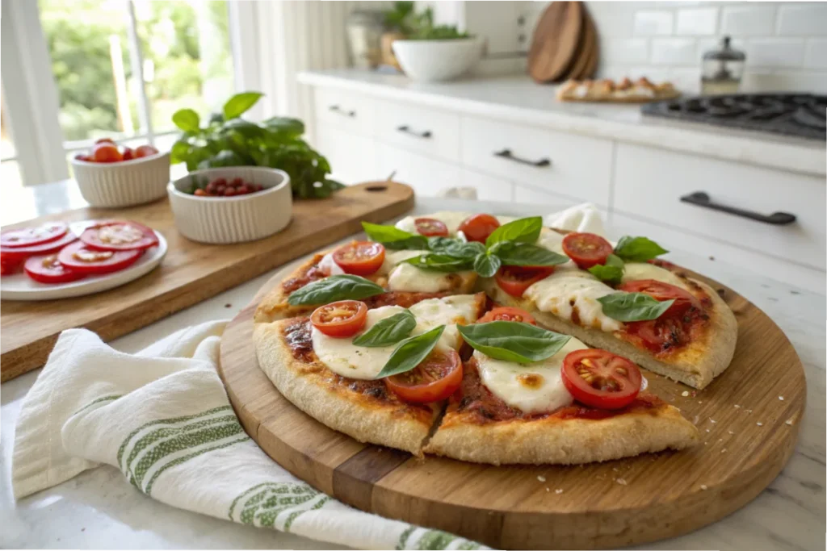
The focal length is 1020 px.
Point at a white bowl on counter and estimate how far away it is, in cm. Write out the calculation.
Position in the image: (235, 207)
Opposite edges: (172, 212), (291, 201)
Span in the image = sqrt((291 - 172)^2 + (212 - 201)^2) = 120 px
Actual span: about 9.9 cm
Depth = focal length * actual span / span in the image = 1020 * 9.9 / 120 = 84.2 cm
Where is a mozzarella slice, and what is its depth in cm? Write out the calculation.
Position in the image: (528, 380)
Opposite edges: (480, 377), (562, 381)
Span in the image = sqrt((562 - 480)^2 + (381 - 377)^2) = 82 px
Actual span: about 4.7 cm
Depth = focal length * actual span / span in the image = 1020 * 4.7 / 82 = 58.5 cm
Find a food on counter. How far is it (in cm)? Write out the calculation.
Position in the image: (492, 341)
Opposite edges: (253, 331), (733, 348)
Span in the image = sqrt((733 - 253)^2 + (348 - 331)^2) = 480 px
Actual span: about 29.4 cm
Depth = focal length * actual span / span in the image = 1020 * 29.4 / 480 = 62.5 cm
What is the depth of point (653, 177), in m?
1.07
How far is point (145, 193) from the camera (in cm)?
96.2
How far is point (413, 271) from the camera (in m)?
0.71
